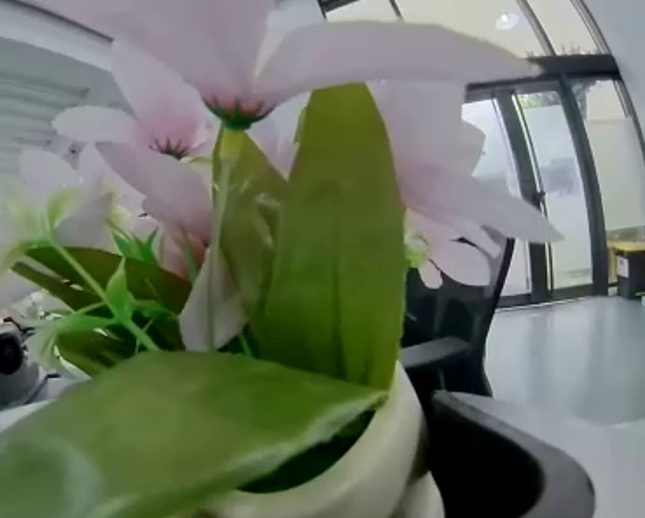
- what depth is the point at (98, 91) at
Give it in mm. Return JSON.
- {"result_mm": 1272}
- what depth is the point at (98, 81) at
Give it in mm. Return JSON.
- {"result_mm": 1171}
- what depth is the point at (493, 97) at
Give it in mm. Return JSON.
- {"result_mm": 2429}
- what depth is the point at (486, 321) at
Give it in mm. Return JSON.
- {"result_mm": 685}
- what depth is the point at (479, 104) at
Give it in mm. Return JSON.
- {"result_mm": 2499}
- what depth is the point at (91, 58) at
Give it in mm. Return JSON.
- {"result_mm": 1011}
